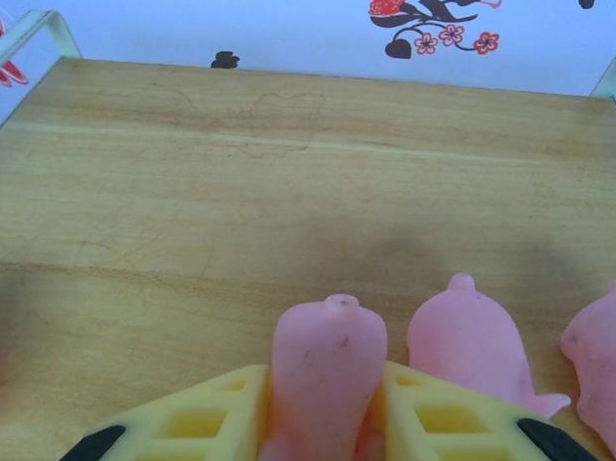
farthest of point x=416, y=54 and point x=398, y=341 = Point x=416, y=54
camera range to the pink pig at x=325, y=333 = 3.1 inches
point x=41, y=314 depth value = 4.9 inches
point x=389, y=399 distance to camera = 2.8 inches
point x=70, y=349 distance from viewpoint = 4.6 inches
